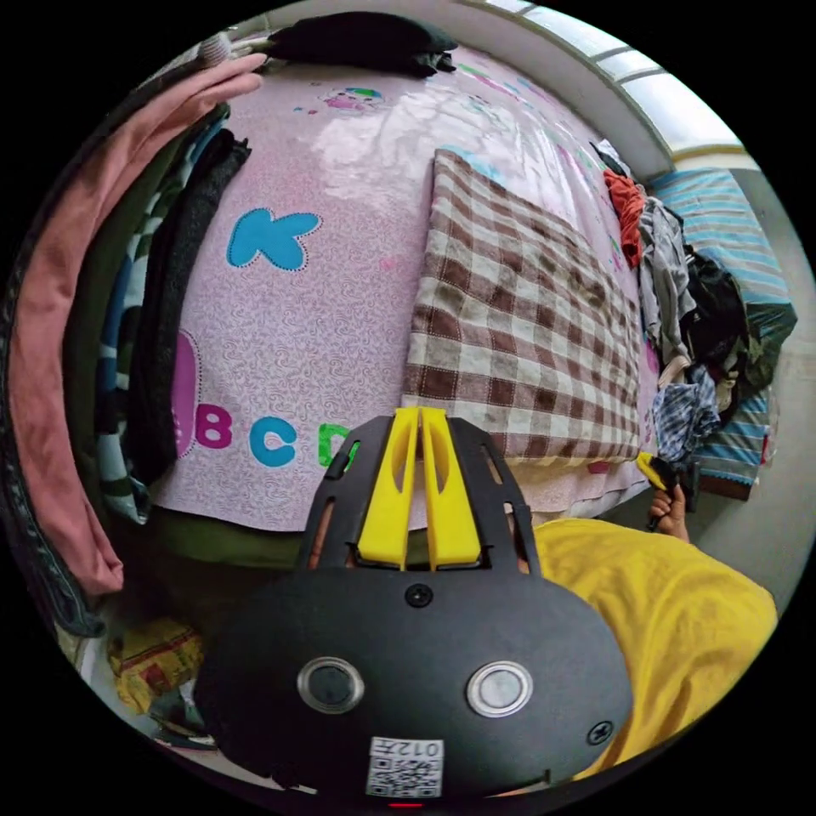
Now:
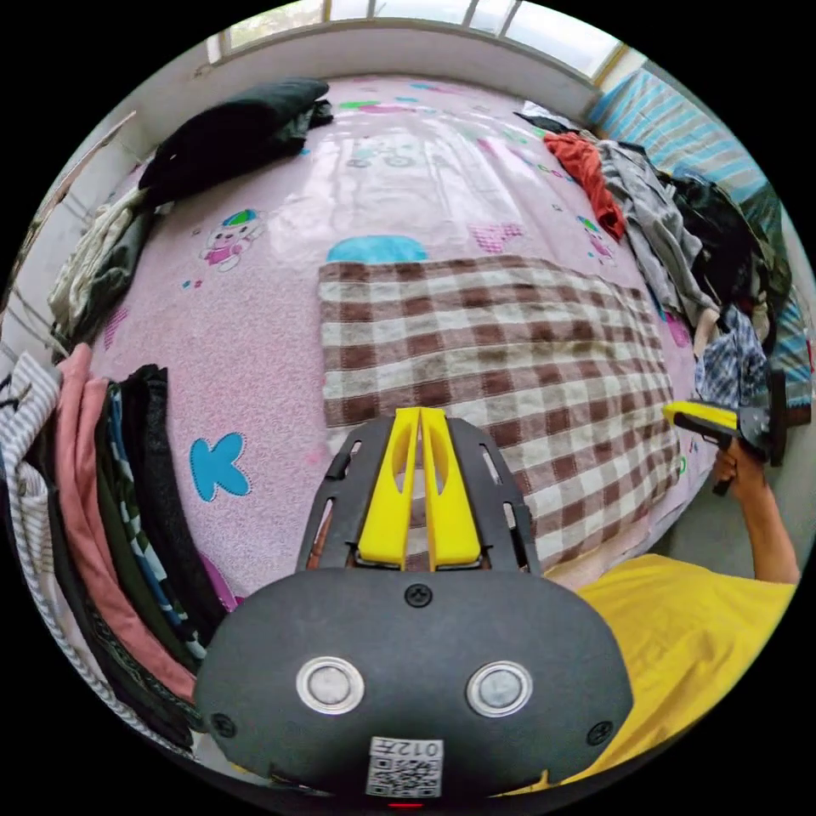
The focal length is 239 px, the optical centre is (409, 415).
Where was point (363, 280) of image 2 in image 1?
[468, 173]
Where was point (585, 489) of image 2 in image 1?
[585, 394]
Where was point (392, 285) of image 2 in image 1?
[486, 189]
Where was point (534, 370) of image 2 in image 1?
[567, 291]
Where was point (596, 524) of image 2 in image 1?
[586, 432]
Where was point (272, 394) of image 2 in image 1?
[367, 202]
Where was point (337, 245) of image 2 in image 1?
[450, 147]
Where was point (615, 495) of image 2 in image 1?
[600, 417]
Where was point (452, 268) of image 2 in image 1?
[526, 205]
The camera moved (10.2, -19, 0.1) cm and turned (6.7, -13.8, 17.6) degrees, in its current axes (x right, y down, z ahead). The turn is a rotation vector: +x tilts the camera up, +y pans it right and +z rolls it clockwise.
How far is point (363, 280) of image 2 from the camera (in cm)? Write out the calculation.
Same point in image 1: (468, 173)
Lens distortion: too large to triangulate
Estimated depth ≈ 28.1 cm
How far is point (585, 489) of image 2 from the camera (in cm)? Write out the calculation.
Same point in image 1: (585, 394)
Lens distortion: too large to triangulate
Estimated depth ≈ 25.3 cm
